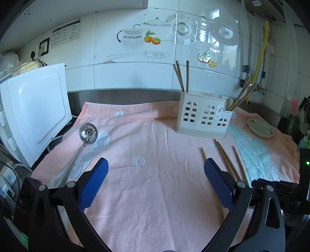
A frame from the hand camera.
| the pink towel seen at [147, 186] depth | 22.2 centimetres |
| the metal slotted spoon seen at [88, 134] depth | 31.9 centimetres |
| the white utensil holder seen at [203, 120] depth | 37.1 centimetres |
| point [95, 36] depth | 33.2 centimetres |
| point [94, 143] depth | 32.4 centimetres |
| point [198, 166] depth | 27.8 centimetres |
